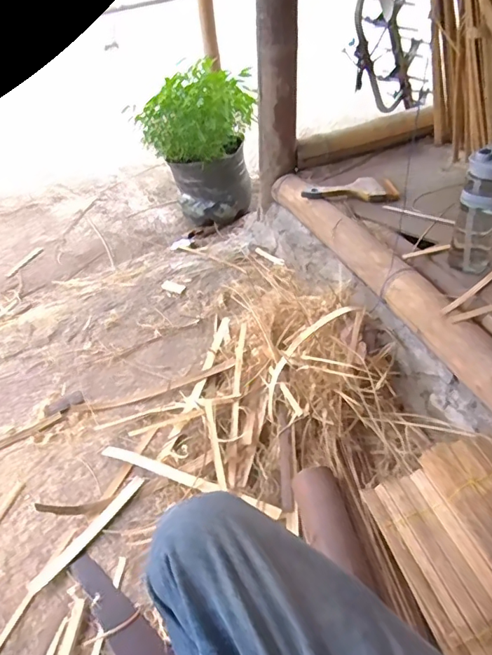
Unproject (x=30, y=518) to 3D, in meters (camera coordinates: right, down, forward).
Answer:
(-0.364, 0.323, 0.829)

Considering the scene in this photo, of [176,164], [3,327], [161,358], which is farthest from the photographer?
[176,164]

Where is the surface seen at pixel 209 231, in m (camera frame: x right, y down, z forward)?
(-0.111, -0.287, 1.474)

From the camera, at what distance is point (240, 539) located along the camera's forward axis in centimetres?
41.8

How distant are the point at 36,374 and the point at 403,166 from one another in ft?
3.298

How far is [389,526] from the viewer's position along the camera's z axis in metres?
0.708

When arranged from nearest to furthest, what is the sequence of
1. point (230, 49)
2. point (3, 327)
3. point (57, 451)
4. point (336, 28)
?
point (57, 451)
point (3, 327)
point (336, 28)
point (230, 49)

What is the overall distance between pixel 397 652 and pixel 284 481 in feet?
1.417

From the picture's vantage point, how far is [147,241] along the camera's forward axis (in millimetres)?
1497

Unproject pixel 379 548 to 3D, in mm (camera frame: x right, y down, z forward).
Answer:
(192, 319, 706)

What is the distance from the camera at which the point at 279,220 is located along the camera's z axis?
1.248 meters

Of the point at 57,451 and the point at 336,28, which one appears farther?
the point at 336,28

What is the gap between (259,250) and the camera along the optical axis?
130.7cm

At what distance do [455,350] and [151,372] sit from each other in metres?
0.602

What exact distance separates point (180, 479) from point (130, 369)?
0.317 m

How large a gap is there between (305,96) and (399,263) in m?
1.228

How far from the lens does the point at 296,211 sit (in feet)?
3.881

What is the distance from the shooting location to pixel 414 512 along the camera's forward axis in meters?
0.710

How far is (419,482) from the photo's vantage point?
0.736 meters

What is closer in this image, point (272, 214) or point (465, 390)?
point (465, 390)

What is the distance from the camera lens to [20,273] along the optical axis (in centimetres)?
145.0

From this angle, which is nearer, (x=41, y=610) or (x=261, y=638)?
(x=261, y=638)

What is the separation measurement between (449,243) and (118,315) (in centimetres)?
74.7
